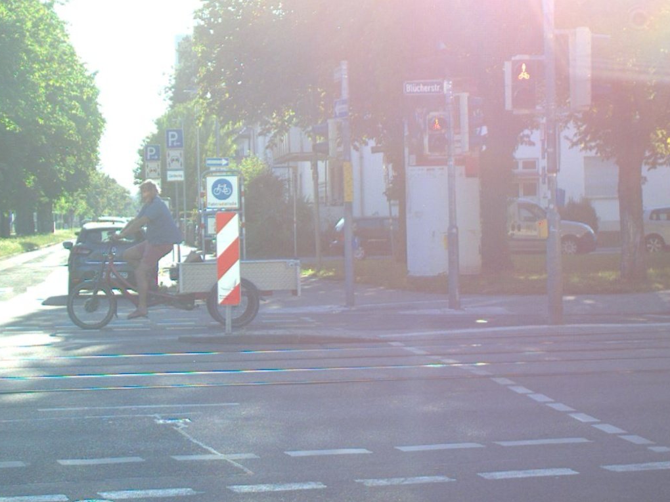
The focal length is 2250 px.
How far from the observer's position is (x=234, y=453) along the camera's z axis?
542 inches

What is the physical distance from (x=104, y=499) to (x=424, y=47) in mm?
25944

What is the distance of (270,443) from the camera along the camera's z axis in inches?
559

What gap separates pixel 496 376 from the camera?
18614mm

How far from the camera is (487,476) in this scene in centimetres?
1253

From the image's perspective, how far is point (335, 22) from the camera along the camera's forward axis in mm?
45668

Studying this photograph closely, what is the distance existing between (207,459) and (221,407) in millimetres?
3017

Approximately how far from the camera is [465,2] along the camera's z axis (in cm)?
3788

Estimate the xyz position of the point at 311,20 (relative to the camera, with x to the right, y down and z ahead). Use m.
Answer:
(-0.48, -4.63, 45.51)

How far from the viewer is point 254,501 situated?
11794 millimetres

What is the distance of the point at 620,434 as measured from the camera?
1440 centimetres

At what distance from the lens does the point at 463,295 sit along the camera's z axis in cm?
3591

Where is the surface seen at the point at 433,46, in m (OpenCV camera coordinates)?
(1.62, -3.33, 36.99)

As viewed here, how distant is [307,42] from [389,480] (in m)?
33.4

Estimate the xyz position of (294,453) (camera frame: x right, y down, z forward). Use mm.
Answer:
(-246, 1225, 13731)

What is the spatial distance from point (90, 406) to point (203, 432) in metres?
2.00
